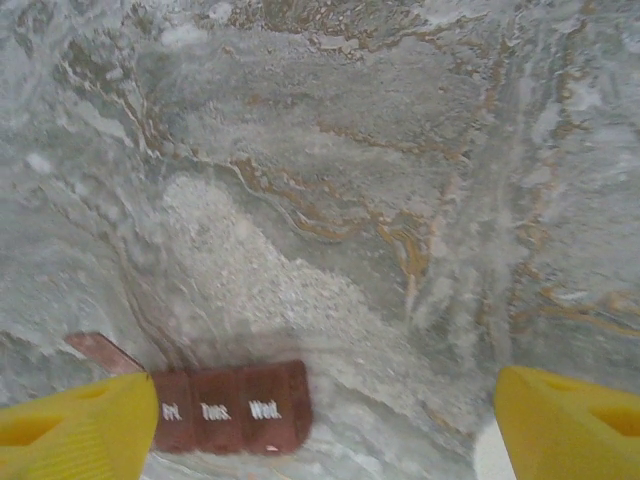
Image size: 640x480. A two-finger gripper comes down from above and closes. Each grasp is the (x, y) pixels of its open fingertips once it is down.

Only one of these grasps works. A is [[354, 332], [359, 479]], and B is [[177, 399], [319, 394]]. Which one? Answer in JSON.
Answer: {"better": "B", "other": "misses"}

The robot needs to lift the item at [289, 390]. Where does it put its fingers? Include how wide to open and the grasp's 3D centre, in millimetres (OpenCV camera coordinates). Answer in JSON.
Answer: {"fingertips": [[232, 342], [244, 464]], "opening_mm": 63, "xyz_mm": [-44, 85, 205]}

